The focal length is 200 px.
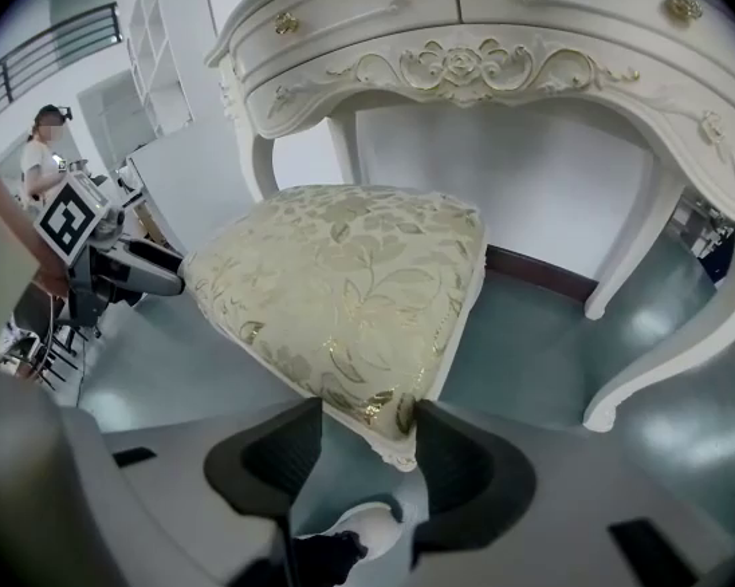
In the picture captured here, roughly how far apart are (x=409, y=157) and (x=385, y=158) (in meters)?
0.094

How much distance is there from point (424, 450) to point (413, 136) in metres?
0.753

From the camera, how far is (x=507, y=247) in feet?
2.025

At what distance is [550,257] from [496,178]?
321 millimetres

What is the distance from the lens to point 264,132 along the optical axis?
27.5 cm

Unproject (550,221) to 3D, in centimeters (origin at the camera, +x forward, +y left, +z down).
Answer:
(47.3, -55.5, -22.9)

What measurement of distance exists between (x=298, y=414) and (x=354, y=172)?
2.494ft

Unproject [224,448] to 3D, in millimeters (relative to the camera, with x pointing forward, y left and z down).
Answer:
(42, 42, 44)

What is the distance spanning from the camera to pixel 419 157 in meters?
0.590

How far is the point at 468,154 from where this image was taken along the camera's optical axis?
19.69 inches

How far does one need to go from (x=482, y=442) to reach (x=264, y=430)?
0.071 m

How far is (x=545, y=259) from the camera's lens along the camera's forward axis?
0.551m

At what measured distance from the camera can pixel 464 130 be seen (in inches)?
18.02

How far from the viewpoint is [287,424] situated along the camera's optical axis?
6.5 centimetres

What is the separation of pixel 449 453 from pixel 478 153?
2.281ft

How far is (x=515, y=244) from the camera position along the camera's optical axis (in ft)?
1.944

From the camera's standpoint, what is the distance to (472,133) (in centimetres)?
45.1

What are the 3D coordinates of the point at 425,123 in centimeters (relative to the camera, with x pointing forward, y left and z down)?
(50.2, -17.0, -51.4)
